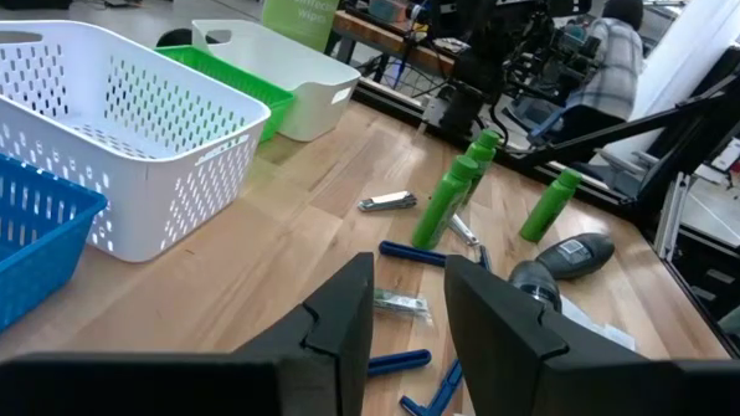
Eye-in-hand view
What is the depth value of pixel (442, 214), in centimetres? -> Looks like 37.9 cm.
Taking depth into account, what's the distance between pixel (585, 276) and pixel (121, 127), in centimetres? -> That's roughly 52.1 cm.
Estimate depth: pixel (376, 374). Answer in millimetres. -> Roughly 259 mm.
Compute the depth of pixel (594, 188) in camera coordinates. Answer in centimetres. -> It's 74.6 cm away.
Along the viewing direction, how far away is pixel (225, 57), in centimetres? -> It's roughly 56.1 cm from the lens.
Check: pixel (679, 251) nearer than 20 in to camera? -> No.
